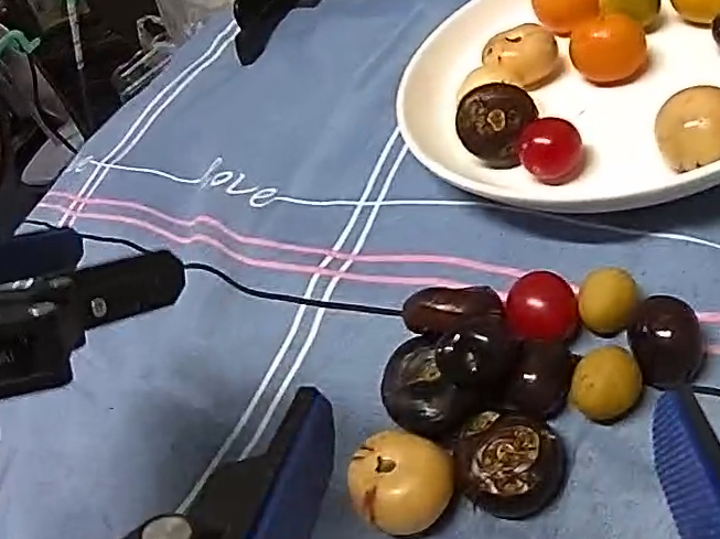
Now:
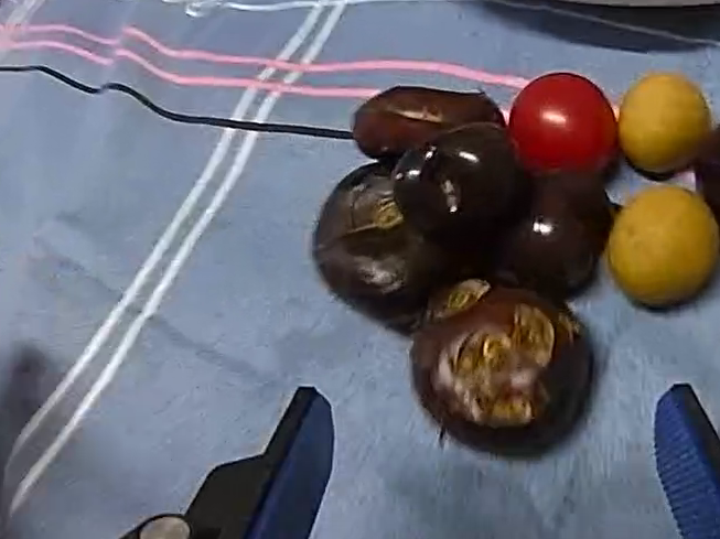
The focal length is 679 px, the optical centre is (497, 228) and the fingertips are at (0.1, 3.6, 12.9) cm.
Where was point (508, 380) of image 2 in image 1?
[512, 469]
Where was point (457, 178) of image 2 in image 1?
[475, 350]
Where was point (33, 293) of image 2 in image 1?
[151, 429]
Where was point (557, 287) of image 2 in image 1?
[541, 413]
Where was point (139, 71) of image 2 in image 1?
[218, 253]
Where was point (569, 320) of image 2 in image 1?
[549, 432]
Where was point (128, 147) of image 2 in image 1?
[218, 316]
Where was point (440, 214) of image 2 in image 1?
[465, 372]
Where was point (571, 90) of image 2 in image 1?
[546, 284]
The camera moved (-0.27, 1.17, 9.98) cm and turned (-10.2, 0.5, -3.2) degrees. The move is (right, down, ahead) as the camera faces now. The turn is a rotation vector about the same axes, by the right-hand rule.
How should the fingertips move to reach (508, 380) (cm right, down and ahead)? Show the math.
Match in image 1: (512, 469)
Lens distortion: too large to triangulate
Depth ≈ 14.2 cm
Right of the camera = (x − centre x) × depth ÷ focal length = (508 − 497) × 14.2 ÷ 679 = 0.2 cm
Down from the camera = (y − centre y) × depth ÷ focal length = (380 − 228) × 14.2 ÷ 679 = 3.2 cm
Offset = (right, down, depth) − fingertips = (0.2, 3.2, 14.2) − (0.1, 3.6, 12.9) = (0.1, -0.4, 1.3) cm
Between the fingers? maybe
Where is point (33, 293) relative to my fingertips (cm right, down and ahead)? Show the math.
Match in image 1: (151, 429)
Lens distortion: too large to triangulate
Depth ≈ 22.6 cm
Right of the camera ≈ -18.7 cm
Down from the camera ≈ 2.6 cm
Offset = (right, down, depth) − fingertips = (-18.7, 2.6, 22.6) − (0.1, 3.6, 12.9) = (-18.8, -1.0, 9.7) cm
Between the fingers? no
